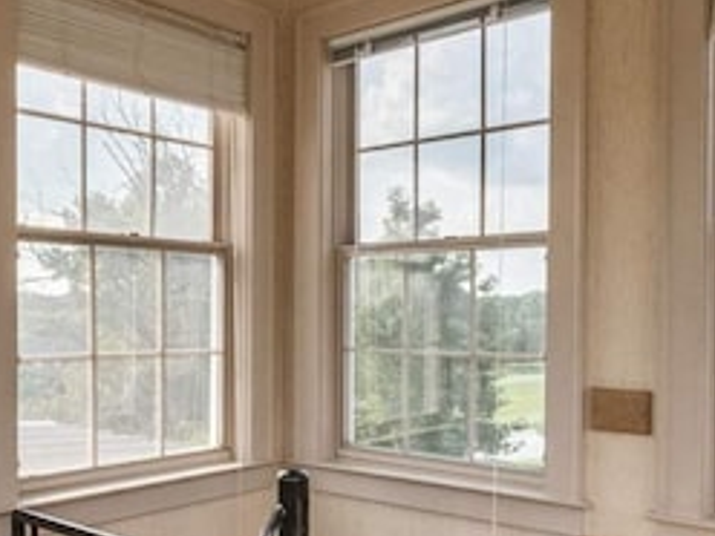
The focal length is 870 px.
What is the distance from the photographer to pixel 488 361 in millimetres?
2714

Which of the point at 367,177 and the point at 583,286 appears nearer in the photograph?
the point at 583,286

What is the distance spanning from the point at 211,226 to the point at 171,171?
0.79 feet

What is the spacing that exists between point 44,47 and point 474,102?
1.28 m

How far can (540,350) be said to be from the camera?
2594 mm

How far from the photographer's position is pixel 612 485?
238 centimetres

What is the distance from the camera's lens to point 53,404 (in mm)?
2452

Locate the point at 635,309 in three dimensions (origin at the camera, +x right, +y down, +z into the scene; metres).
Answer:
(0.75, 0.12, 2.38)

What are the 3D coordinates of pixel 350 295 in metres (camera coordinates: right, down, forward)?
(-0.03, 0.11, 3.06)

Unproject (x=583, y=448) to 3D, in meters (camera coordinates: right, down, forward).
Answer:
(0.63, 0.51, 2.43)

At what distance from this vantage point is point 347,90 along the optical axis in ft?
10.3

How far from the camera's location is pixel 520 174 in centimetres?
269

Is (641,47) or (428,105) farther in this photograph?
(428,105)

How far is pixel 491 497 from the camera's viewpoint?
8.43 ft

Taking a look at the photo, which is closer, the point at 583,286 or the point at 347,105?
the point at 583,286

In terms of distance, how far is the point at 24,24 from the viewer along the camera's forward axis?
2.40 meters

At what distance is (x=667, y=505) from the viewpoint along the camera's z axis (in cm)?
227

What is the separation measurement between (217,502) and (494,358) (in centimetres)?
102

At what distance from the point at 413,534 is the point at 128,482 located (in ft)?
3.01

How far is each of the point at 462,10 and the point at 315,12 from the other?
554mm

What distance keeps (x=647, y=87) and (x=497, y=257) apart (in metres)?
0.64
